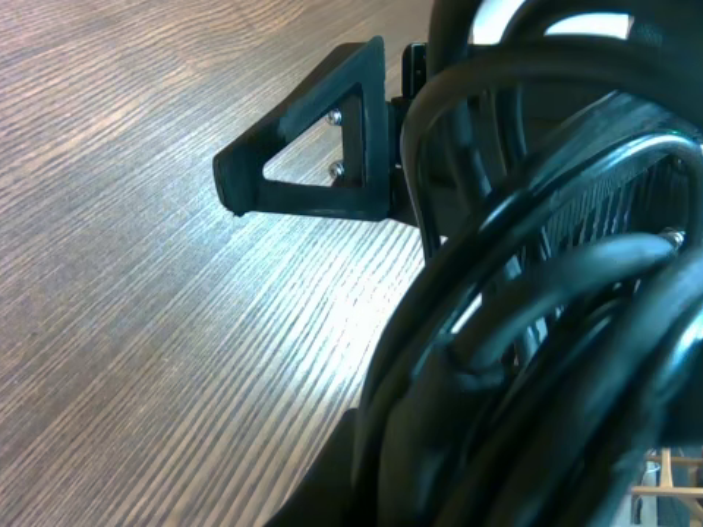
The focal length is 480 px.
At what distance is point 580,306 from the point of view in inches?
2.73

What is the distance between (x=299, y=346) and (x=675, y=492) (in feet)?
7.54

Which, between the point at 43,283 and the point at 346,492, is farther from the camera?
the point at 43,283

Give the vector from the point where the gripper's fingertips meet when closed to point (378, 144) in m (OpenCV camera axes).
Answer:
(0.002, -0.079, 0.083)

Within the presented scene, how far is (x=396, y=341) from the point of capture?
0.08 m

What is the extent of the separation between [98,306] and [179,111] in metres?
0.13

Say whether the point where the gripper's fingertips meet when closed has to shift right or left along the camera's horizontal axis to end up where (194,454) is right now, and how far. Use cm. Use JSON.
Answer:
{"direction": "left", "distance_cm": 8.8}

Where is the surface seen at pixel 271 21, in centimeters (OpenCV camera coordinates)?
(-6.0, -18.7, 37.3)

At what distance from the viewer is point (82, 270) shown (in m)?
0.24

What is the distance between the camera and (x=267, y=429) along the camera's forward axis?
27.8 cm

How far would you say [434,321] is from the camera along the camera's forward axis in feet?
0.24

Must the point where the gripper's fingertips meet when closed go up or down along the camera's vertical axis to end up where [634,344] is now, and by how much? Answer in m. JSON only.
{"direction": "up", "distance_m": 0.022}

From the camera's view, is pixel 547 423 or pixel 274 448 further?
pixel 274 448

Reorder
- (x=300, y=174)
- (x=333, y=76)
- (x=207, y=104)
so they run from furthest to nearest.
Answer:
(x=300, y=174) > (x=207, y=104) > (x=333, y=76)

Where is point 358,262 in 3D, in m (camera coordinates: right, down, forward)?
(0.006, 0.000, 0.360)

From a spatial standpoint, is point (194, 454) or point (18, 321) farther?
point (194, 454)

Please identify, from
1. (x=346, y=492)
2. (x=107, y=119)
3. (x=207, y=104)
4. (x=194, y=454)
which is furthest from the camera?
(x=207, y=104)

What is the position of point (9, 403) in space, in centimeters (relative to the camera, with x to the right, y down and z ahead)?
(-14.2, 5.9, 21.1)

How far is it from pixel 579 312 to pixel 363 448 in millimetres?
39

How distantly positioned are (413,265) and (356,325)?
87 mm

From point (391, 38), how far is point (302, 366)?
0.34 m

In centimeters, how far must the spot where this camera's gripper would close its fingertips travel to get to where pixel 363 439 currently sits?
2.4

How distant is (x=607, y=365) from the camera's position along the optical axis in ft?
0.21

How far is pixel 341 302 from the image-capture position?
340 millimetres

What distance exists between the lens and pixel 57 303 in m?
0.23

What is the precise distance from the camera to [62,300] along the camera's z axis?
0.23 m

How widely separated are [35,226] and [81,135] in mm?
55
